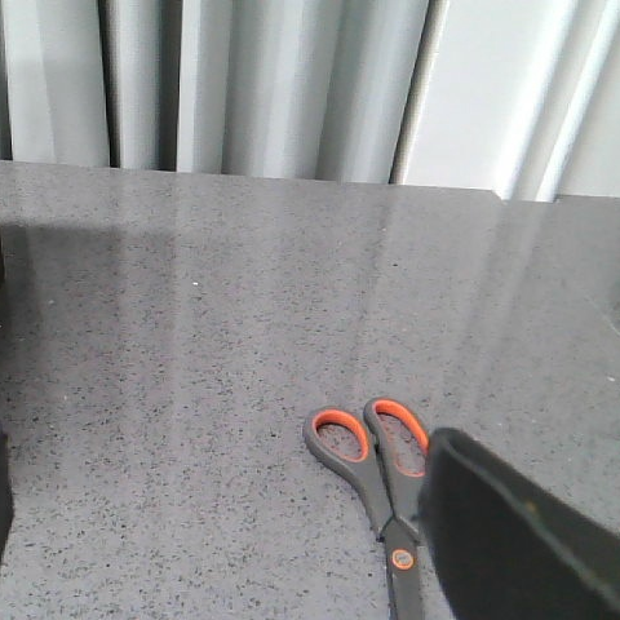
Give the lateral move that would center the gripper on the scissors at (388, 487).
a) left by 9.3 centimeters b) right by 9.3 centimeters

b

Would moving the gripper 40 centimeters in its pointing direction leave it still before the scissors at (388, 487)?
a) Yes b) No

b

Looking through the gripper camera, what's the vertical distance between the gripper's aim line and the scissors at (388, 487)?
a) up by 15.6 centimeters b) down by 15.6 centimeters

b

